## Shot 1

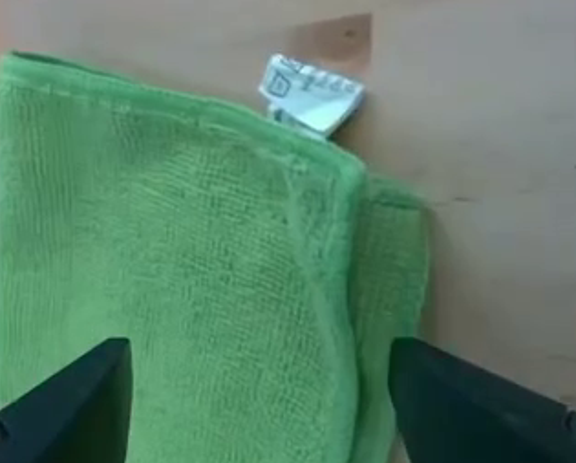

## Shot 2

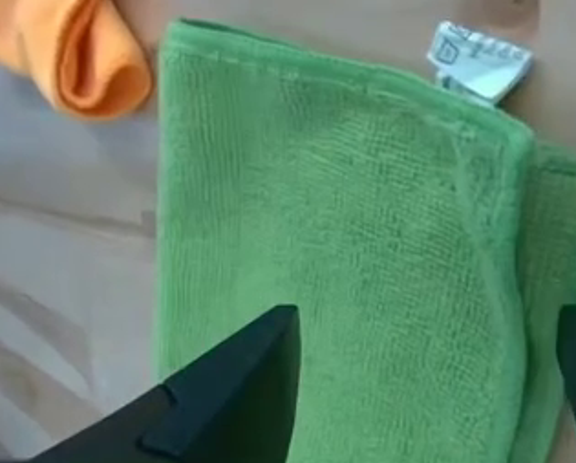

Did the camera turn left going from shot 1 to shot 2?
Yes.

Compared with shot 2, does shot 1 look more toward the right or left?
Right.

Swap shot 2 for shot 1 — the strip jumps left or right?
Left.

